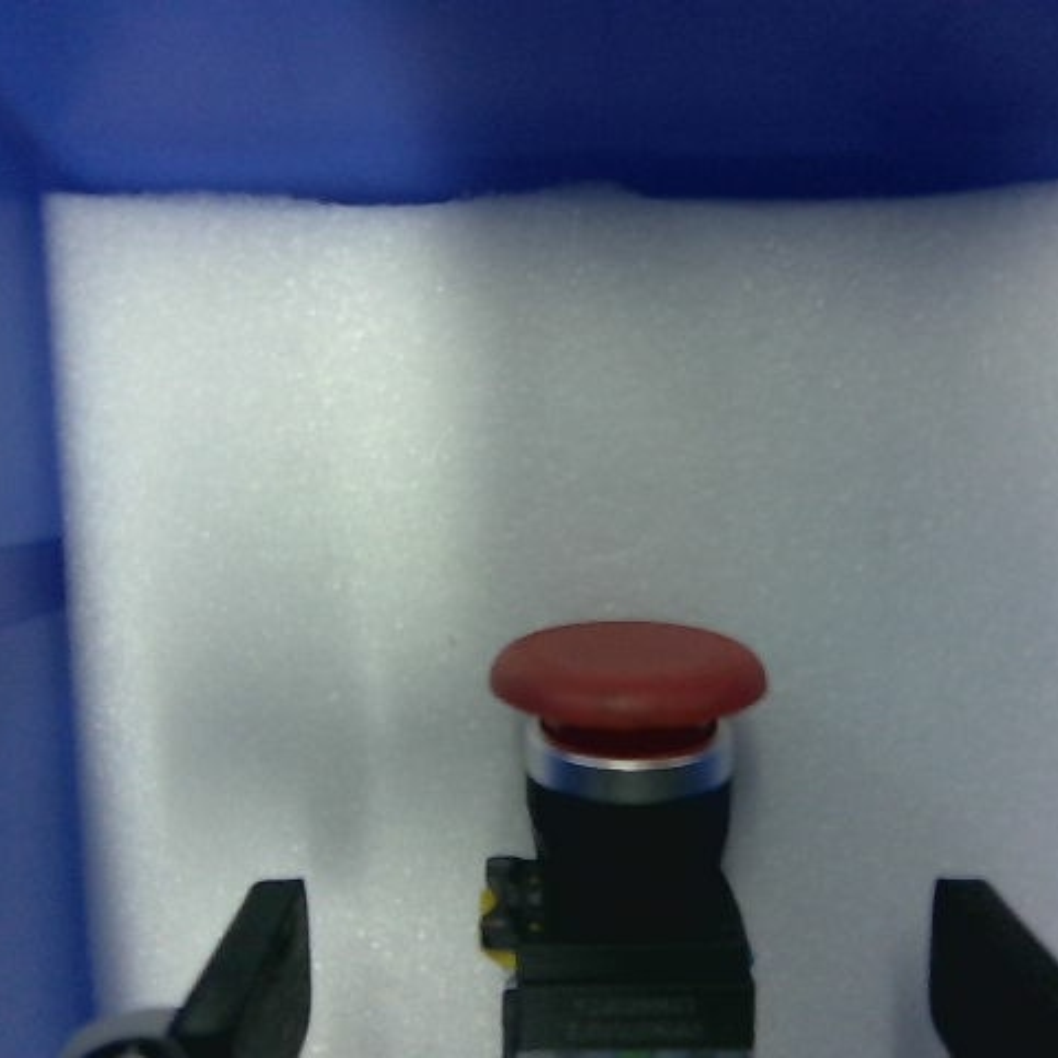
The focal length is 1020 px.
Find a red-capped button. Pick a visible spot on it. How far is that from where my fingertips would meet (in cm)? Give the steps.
Where the fingertips would meet: at (629, 898), depth ≈ 16.0 cm
Red-capped button: at (600, 677), depth ≈ 14.8 cm
Ahead = object depth − fingertip depth = 14.8 − 16.0 = -1.2 cm
Right of the fingertips ≈ -0.5 cm
Down from the fingertips ≈ -3.7 cm
Straight-line distance = √(ahead² + right² + down²) = √((-1.2)² + (-0.5)² + (-3.7)²) = 3.9 cm
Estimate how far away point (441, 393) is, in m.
0.179
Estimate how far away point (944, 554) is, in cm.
18.1
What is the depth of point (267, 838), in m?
0.185
